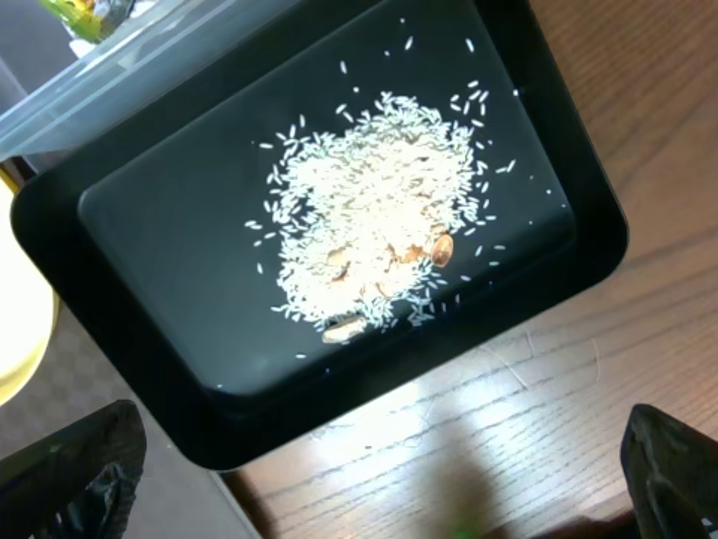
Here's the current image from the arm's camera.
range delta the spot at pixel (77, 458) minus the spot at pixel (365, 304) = -212 millimeters.
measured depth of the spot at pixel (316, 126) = 264 millimeters.
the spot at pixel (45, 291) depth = 295 millimeters.
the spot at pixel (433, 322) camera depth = 290 millimeters.
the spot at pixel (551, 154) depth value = 261 millimeters.
